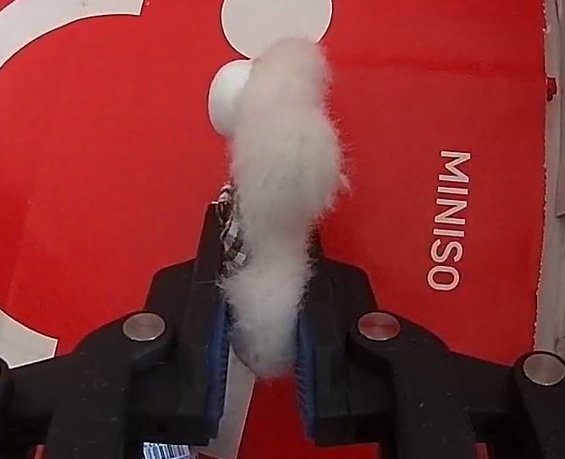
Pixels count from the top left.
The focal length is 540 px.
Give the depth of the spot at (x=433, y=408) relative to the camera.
Around 2.7 inches

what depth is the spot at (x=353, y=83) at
Around 5.3 inches

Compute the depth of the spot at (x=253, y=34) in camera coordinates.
Around 5.6 inches

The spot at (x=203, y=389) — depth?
Around 3.0 inches

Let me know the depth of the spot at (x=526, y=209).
Around 4.8 inches

